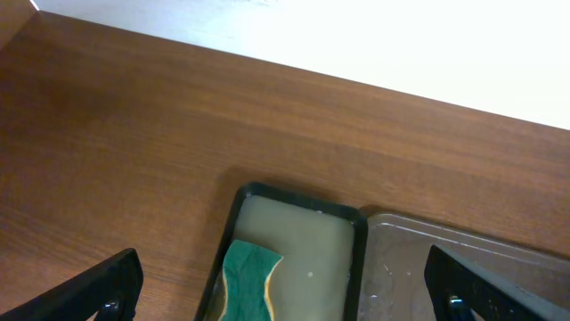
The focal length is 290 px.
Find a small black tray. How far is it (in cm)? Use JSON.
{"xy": [254, 188], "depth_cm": 43.2}
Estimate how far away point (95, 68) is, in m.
0.526
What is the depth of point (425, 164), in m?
0.500
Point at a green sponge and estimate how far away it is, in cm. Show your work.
Location: (250, 261)
Opposite edges: (223, 279), (268, 285)
Apparent size = sqrt((268 - 223)^2 + (285 - 279)^2) = 45 px
Actual size: about 5.8 cm
Depth = focal length * actual size / apparent size = 290 * 5.8 / 45 = 37.4 cm
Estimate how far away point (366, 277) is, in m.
0.404
